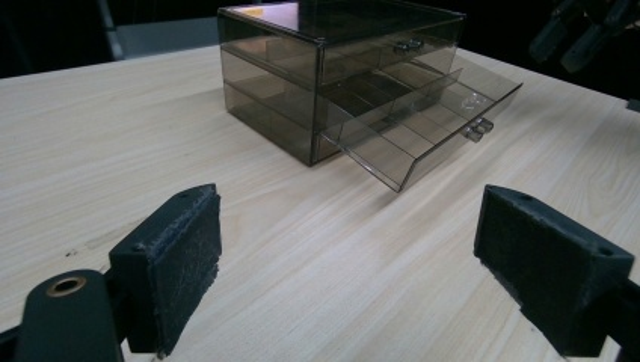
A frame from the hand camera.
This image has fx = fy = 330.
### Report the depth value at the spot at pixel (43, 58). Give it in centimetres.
113.7 cm

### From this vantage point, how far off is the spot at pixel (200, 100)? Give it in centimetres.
37.3 cm

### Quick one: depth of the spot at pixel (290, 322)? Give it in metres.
0.186 m

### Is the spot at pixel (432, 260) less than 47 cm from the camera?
Yes

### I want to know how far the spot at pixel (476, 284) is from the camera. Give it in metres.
0.216 m

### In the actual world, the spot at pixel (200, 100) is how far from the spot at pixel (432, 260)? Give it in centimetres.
29.8 cm

